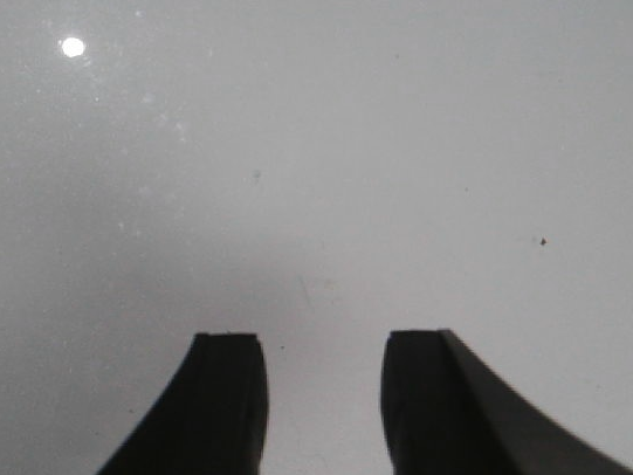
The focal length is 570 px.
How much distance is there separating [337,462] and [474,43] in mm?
232

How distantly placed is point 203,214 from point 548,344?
0.583ft

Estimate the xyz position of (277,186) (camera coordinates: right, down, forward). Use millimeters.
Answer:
(-19, -25, 278)

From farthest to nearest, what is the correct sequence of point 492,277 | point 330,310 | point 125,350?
point 492,277 > point 330,310 > point 125,350

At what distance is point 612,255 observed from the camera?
30.6 centimetres

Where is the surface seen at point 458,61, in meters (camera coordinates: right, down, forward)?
(0.078, -0.098, 0.318)

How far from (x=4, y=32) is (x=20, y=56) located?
0.015 meters

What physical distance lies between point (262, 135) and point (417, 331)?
187mm

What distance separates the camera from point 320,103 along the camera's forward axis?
0.294 metres

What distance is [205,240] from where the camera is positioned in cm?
26.3

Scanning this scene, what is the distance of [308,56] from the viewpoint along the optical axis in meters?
0.300

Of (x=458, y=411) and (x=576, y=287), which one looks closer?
(x=458, y=411)

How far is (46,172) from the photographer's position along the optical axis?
257 mm

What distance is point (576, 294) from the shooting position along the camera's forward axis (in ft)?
0.970

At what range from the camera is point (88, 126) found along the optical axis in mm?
266

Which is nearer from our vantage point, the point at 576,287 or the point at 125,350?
the point at 125,350

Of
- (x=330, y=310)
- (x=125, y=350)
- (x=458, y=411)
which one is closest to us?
(x=458, y=411)

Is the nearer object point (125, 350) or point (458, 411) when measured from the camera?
point (458, 411)

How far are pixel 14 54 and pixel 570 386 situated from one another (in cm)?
30.6

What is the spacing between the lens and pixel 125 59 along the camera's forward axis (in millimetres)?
278

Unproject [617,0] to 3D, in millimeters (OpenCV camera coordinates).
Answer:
(185, -146, 355)

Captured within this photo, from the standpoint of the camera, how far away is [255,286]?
263 millimetres

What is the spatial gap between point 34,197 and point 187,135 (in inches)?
2.86
